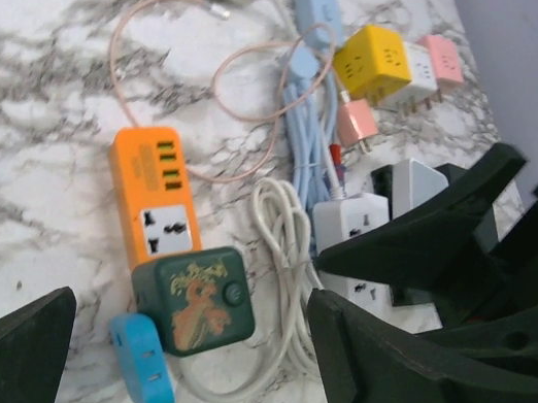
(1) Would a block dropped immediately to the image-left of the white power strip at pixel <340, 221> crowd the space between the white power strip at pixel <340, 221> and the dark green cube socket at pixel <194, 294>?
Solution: yes
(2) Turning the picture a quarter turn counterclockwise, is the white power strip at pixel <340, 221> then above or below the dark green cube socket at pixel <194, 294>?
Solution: above
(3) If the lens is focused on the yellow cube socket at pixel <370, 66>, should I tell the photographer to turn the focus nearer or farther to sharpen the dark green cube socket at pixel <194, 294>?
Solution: nearer
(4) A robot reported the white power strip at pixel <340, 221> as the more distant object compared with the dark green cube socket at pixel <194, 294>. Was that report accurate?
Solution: yes
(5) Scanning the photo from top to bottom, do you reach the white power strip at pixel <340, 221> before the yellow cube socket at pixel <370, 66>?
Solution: no
